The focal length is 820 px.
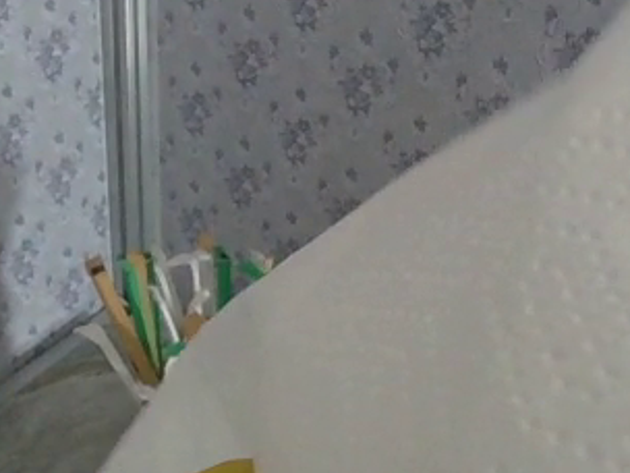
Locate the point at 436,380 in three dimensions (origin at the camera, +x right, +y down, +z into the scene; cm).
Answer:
(1.0, 1.2, 7.0)

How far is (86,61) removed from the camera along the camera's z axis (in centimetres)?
76.9

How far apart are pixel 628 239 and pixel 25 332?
0.82m

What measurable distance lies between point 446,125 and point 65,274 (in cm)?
42.6

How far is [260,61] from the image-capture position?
29.44 inches

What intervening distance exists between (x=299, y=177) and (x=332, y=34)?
0.15 meters

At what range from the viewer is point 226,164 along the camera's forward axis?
819 mm

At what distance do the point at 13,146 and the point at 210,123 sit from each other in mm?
193

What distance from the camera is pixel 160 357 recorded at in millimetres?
564

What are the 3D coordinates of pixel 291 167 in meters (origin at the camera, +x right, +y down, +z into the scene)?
(-0.024, -0.067, 0.782)

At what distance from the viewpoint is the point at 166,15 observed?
2.538 feet

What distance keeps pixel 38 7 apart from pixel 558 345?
0.71 meters

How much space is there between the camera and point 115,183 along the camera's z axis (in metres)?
0.86

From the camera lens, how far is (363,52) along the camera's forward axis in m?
0.70

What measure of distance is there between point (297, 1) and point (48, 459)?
45.4 cm

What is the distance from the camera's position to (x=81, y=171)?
2.682 feet

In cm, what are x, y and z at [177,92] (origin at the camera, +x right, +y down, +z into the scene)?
(-14.0, -14.5, 80.8)

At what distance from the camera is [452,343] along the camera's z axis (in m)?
0.07
